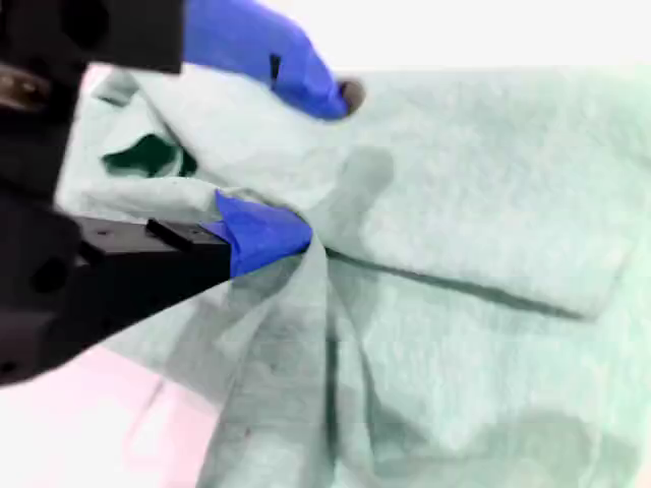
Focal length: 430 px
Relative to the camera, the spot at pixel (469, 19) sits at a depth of 15.4 centimetres.
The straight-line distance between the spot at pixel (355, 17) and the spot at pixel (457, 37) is 4.8 centimetres.
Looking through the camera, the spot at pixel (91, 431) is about 21.1 centimetres away.
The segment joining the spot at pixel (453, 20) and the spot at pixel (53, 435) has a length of 27.4 centimetres.
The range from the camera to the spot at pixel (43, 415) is 23.2 centimetres.
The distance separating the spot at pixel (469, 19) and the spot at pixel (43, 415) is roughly 28.1 centimetres.
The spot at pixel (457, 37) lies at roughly 15.5 centimetres from the camera.
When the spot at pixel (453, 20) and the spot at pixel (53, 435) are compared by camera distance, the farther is the spot at pixel (53, 435).
